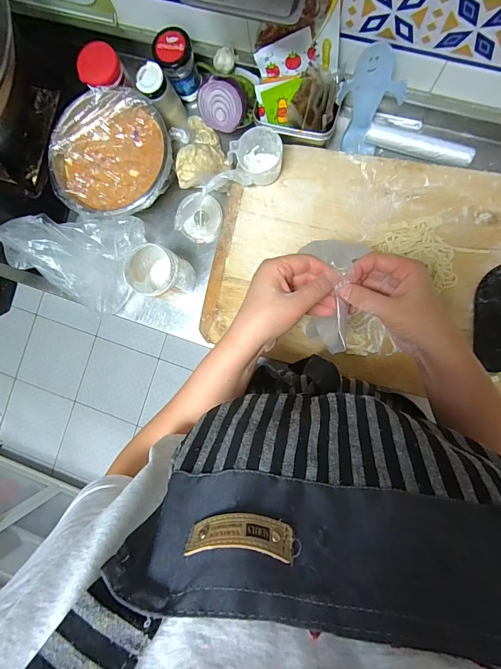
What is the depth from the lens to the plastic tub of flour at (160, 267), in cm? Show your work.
Edge pixels: (124, 272), (195, 272)
True span across the line of sight: about 12.2 cm
Span in the image = 195 - 124 = 71 px
Focal length: about 340 px
Distance = focal length * true span / span in the image = 340 * 12.2 / 71 = 58.4 cm
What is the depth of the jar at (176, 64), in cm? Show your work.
Edge pixels: (167, 27), (188, 102)
True span across the line of sight: about 13.6 cm
Span in the image = sqrt((188 - 167)^2 + (102 - 27)^2) = 78 px
Distance = focal length * true span / span in the image = 340 * 13.6 / 78 = 59.3 cm
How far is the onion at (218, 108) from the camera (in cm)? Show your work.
Edge pixels: (222, 77), (222, 133)
True span across the line of sight: about 9.3 cm
Span in the image = 133 - 77 = 56 px
Distance = focal length * true span / span in the image = 340 * 9.3 / 56 = 56.5 cm
